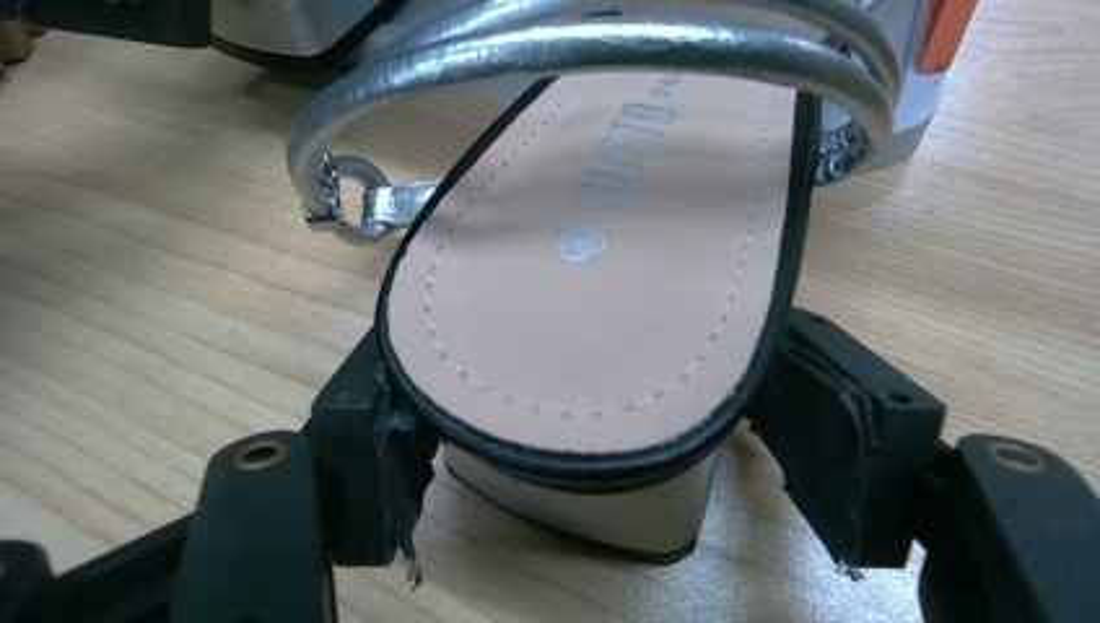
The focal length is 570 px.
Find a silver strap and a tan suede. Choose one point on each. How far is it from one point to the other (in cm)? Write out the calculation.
Silver strap: pixel (455, 53), depth ≈ 5.4 cm
Tan suede: pixel (582, 294), depth ≈ 6.4 cm
Gap across the image ≈ 2.6 cm
Depth gap = 6.4 - 5.4 = 1.0 cm
Distance = √(gap across the image² + depth gap²) = √(2.6² + 1.0²) = 2.8 cm
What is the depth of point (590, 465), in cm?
5.2
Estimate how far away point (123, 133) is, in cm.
18.5
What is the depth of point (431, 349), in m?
0.062
